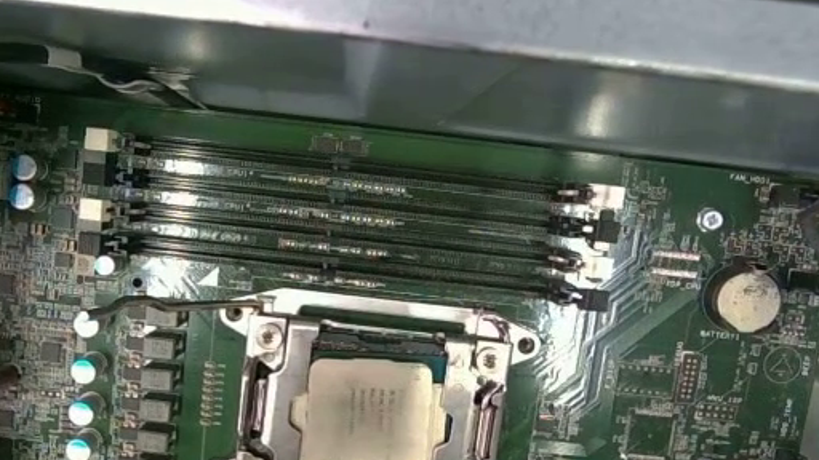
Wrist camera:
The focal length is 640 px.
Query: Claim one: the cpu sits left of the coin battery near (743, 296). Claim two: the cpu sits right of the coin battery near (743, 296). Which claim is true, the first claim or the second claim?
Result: the first claim
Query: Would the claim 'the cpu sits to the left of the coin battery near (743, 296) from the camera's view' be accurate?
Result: yes
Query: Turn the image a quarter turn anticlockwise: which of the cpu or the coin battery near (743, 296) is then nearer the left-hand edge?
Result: the coin battery
